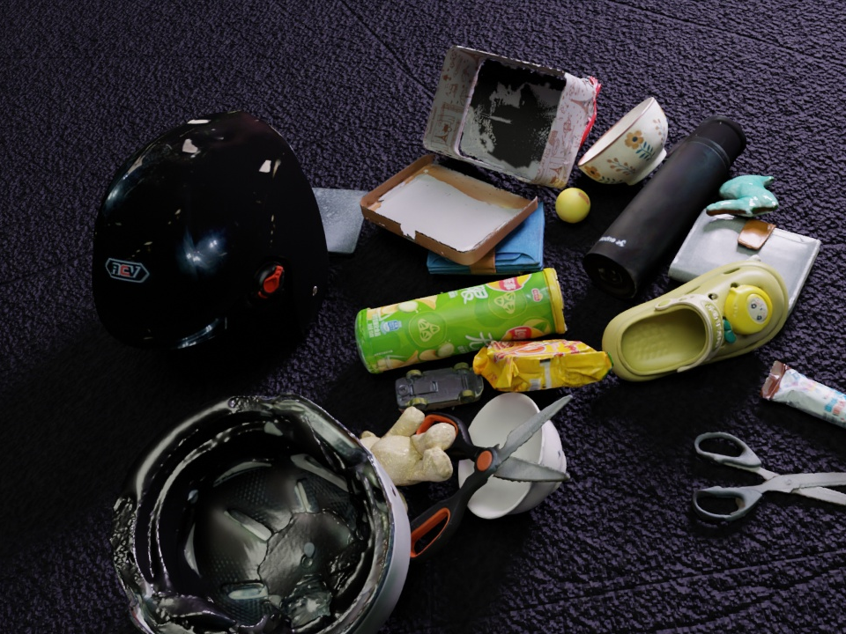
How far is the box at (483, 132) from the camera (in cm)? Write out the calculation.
Opposite edges: (537, 64), (430, 251)
True size across the view ≈ 25.2 cm
Apparent size = √((537 − 430)² + (251 − 64)²) = 215 px
Focal length ≈ 810 px
Distance from the camera = focal length × true size / apparent size = 810 × 25.2 / 215 = 94.9 cm
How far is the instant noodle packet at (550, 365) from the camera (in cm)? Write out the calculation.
Opposite edges: (472, 368), (611, 363)
True size across the view ≈ 13.5 cm
Apparent size = √((611 − 472)² + (368 − 363)²) = 139 px
Distance from the camera = focal length × true size / apparent size = 810 × 13.5 / 139 = 78.7 cm
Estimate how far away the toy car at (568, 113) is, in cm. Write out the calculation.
Opposite edges: (590, 76), (566, 163)
True size across the view ≈ 11.2 cm
Apparent size = √((590 − 566)² + (163 − 76)²) = 90 px
Distance from the camera = focal length × true size / apparent size = 810 × 11.2 / 90 = 100.8 cm
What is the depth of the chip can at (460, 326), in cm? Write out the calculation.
Opposite edges: (356, 343), (562, 298)
True size across the view ≈ 22.4 cm
Apparent size = √((562 − 356)² + (343 − 298)²) = 211 px
Distance from the camera = focal length × true size / apparent size = 810 × 22.4 / 211 = 86.0 cm
